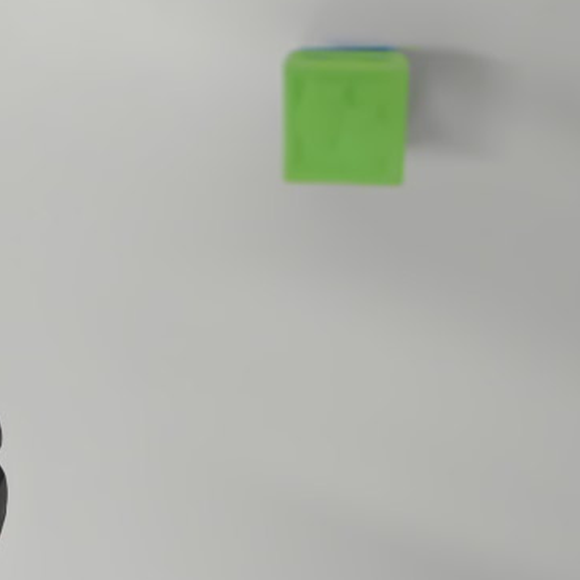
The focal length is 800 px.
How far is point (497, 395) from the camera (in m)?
0.507
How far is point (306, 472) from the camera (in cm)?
52.7
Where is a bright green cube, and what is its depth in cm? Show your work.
Location: (346, 96)
Opposite edges: (286, 114), (407, 118)
Size in pixels = √((407 - 286)² + (118 - 114)²) = 121 px
Physical size ≈ 5.3 cm
Distance = focal length × physical size / size in pixels = 800 × 5.3 / 121 = 35.0 cm
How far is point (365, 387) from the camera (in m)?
0.508
